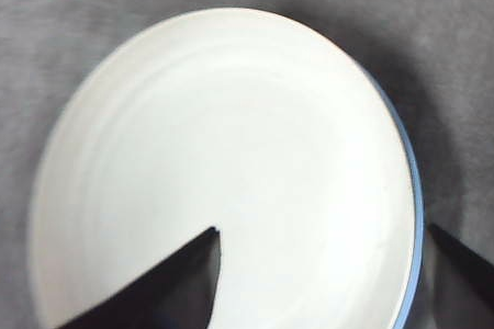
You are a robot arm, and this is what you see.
- If a pan meant to centre the blue plate at 412,192 went the wrong way, which edge of the view would the blue plate at 412,192 drift toward, right or left?
- right
- Should a rope on the blue plate at 412,192 be pulled leftwards to centre it in the frame?
- yes
